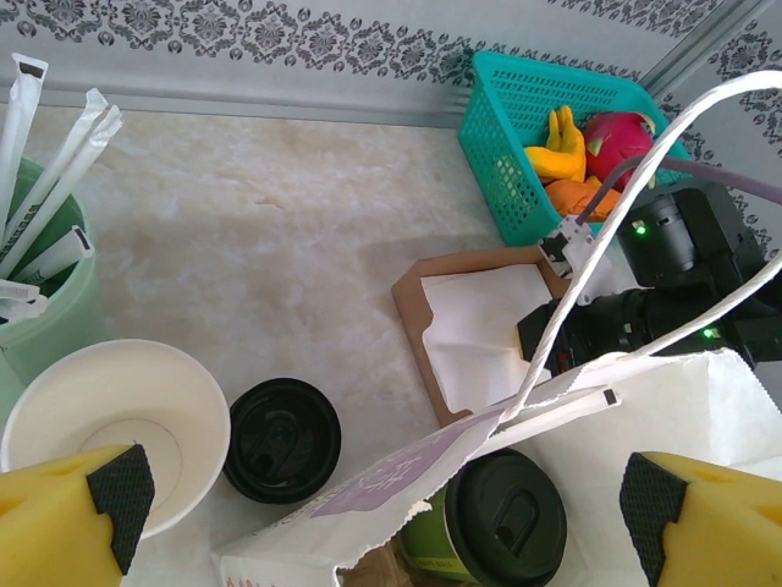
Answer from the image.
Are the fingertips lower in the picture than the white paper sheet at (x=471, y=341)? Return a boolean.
True.
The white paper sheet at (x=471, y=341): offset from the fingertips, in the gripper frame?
Right by 9.0 cm / down by 19.5 cm / forward by 37.0 cm.
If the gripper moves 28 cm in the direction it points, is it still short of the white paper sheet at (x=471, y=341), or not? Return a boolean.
True
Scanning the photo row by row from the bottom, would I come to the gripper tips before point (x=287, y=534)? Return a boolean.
False.
